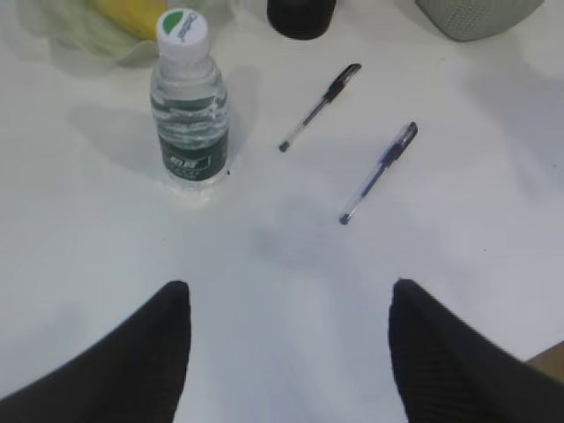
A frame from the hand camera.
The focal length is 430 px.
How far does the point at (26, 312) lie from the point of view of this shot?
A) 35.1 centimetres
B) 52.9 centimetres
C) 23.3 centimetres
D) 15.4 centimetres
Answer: A) 35.1 centimetres
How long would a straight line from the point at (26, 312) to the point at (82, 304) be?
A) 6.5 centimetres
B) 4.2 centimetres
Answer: B) 4.2 centimetres
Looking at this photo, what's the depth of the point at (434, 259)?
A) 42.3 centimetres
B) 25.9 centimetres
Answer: A) 42.3 centimetres
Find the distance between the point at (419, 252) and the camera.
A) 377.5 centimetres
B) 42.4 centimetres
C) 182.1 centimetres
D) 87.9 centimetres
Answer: B) 42.4 centimetres
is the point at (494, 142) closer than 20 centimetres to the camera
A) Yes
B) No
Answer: B) No
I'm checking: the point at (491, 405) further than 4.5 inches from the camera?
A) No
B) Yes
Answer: A) No
